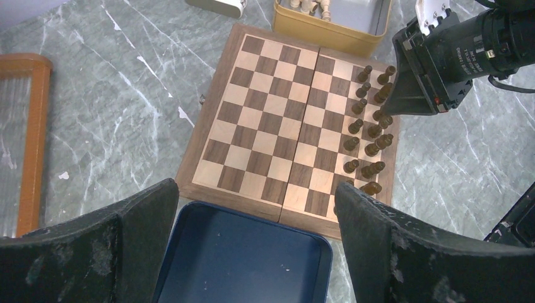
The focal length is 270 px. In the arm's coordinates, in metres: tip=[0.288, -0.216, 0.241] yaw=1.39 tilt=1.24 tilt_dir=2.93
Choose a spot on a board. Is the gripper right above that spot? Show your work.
Board: at (276, 117)
Spot straight below the gripper: (247, 225)
Gap right in the image ≈ 0.036 m
Gap up in the image ≈ 0.150 m
Image right, in the arm's axes = (cos(yaw), sin(yaw)) = (cos(1.39), sin(1.39)) = (0.180, 0.984)
Image up, in the arm's axes = (-sin(yaw), cos(yaw)) = (-0.984, 0.180)
Move = gap right × image right + gap up × image up = 0.036 × (0.180, 0.984) + 0.150 × (-0.984, 0.180) = (-0.141, 0.062) m
Goal = tip + move = (0.288, -0.216) + (-0.141, 0.062) = (0.147, -0.154) m
Length of the move = √((-0.141)² + 0.062²) = 0.154 m
Lined up (within 0.02 m)? 0.154 ≥ 0.02, so no
